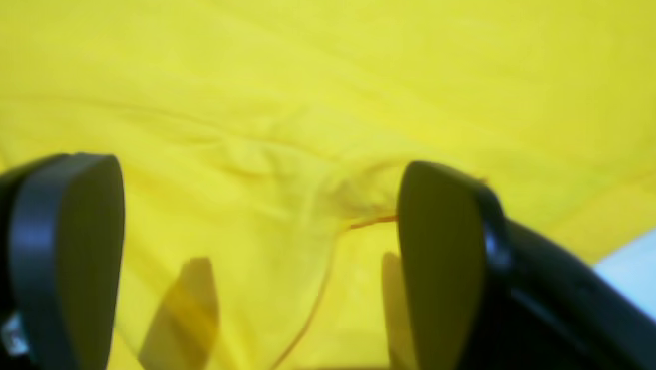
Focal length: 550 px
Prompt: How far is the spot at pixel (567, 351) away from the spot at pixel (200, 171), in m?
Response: 0.169 m

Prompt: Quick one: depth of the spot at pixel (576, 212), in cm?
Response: 19.5 cm

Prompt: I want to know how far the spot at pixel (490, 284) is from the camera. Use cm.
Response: 7.9 cm

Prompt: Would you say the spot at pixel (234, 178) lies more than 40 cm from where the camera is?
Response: Nope

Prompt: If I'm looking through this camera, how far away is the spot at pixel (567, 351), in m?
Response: 0.070 m

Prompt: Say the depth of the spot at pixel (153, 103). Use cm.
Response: 22.5 cm

